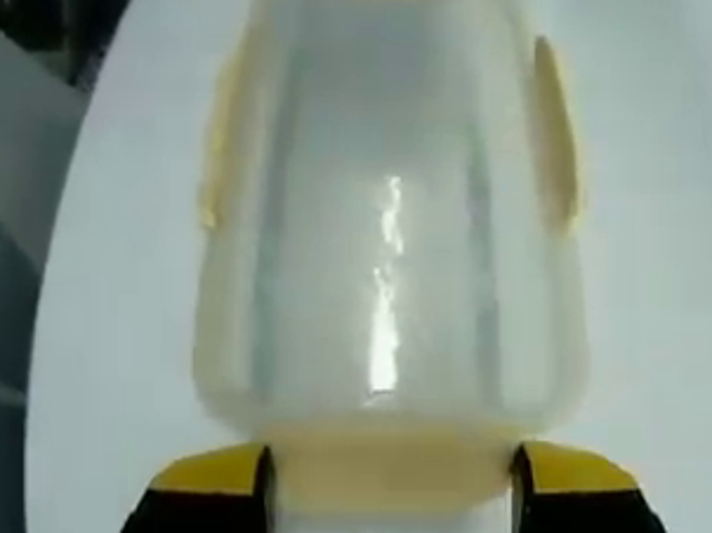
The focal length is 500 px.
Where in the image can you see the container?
(387,220)

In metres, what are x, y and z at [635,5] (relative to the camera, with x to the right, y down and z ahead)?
(0.214, -0.196, 0.302)

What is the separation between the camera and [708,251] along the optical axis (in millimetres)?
241

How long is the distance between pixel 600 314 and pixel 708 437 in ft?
0.32

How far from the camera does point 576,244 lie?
0.24 meters

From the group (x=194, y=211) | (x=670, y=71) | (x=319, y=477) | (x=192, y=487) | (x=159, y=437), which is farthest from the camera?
(x=670, y=71)

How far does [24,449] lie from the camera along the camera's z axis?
0.23 metres

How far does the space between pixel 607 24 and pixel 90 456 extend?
41.8 cm

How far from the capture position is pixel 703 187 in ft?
0.83

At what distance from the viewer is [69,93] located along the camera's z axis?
27.4 centimetres

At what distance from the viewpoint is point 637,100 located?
27.3 centimetres

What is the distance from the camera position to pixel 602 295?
235mm

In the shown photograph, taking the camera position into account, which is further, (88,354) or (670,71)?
(670,71)

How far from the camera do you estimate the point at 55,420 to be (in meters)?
0.22

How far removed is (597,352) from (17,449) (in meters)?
0.32

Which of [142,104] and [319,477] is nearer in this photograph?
[319,477]

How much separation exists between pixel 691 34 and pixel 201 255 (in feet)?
1.26

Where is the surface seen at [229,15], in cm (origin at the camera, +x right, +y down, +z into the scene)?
(-8.7, -16.4, 29.5)
